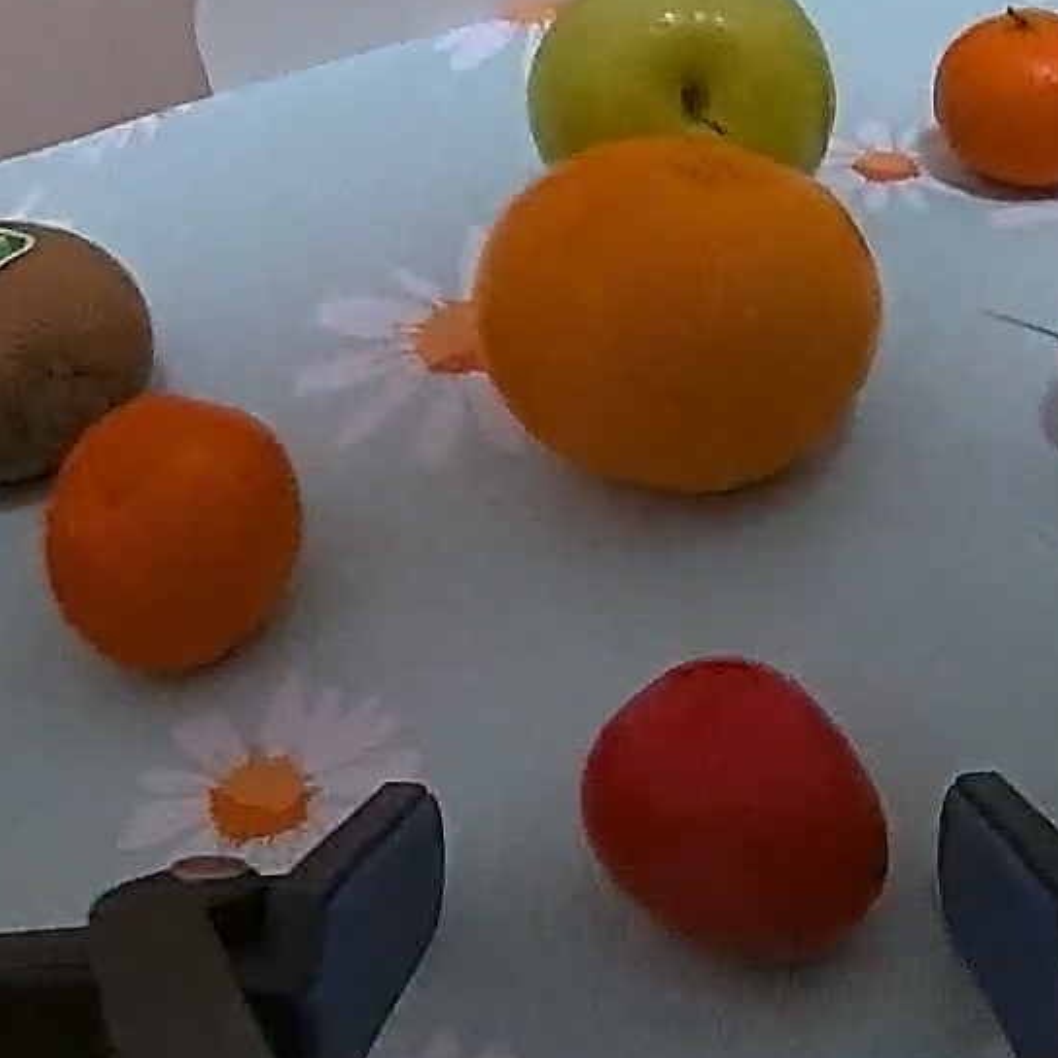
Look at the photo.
1. If x were measured leftward from the right edge, which of the red apple located at (728, 808) and the image centre would have the higher x, the object or the centre?
the centre
2. Suppose the image is a map with north at the bottom. Is the red apple located at (728, 808) north of the green apple located at (673, 45)?
yes
3. Which of the green apple located at (673, 45) or the red apple located at (728, 808) would a wiper moving downward from the image's top border reach sooner?
the green apple
4. Which way should the red apple located at (728, 808) slide to reach the farther side edge of the photo, left or right?
left
5. Flicking between left and right images of a stereo camera here, which would appear to jump less: the red apple located at (728, 808) or the green apple located at (673, 45)?
the green apple
